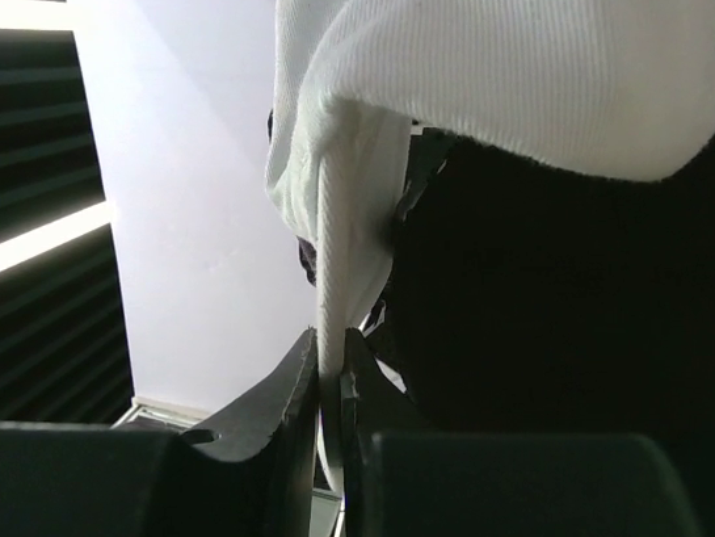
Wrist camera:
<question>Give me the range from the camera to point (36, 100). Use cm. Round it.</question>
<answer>219</answer>
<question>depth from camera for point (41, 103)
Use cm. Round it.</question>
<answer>222</answer>
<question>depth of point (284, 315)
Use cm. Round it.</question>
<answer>102</answer>
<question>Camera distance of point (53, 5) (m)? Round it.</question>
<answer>2.20</answer>
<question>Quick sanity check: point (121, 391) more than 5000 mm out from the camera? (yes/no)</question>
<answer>No.</answer>
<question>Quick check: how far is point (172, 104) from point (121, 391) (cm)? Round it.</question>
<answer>259</answer>
